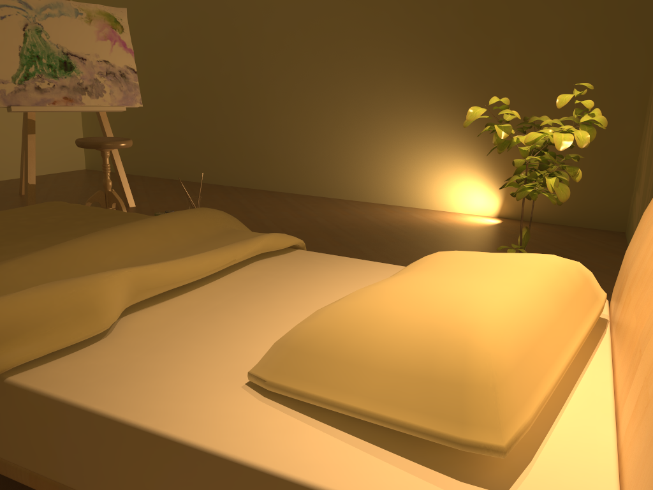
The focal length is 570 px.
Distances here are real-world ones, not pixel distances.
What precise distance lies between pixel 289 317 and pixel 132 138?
4.93 meters

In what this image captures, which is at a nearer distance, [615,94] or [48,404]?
[48,404]

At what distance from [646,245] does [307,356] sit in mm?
792

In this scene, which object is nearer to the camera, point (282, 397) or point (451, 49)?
point (282, 397)

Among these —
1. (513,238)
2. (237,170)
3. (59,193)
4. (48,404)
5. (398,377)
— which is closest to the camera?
(398,377)

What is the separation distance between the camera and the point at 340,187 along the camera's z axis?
16.0ft

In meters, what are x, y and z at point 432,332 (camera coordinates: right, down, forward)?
(0.17, 0.14, 0.90)

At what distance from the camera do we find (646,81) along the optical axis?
3.76 m

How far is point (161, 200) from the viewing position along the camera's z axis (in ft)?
15.0

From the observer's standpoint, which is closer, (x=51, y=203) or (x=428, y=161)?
(x=51, y=203)

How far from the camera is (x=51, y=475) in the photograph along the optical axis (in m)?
1.02

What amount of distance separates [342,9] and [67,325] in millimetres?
4018

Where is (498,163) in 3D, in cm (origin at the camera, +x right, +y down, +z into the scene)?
(131, -62, 428)

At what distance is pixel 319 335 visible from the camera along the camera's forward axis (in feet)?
3.25

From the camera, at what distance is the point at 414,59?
4.37 metres

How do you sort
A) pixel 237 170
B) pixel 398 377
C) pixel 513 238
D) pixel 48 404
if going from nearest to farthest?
pixel 398 377 → pixel 48 404 → pixel 513 238 → pixel 237 170

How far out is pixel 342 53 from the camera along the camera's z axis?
15.1 ft

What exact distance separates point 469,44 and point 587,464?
12.7 feet

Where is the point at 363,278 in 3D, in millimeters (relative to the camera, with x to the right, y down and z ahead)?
(107, 96, 1628)

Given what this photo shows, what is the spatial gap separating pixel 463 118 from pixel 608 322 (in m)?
3.18

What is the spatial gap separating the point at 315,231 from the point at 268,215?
0.58 meters

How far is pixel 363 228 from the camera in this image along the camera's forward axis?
389cm

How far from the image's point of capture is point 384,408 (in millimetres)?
856
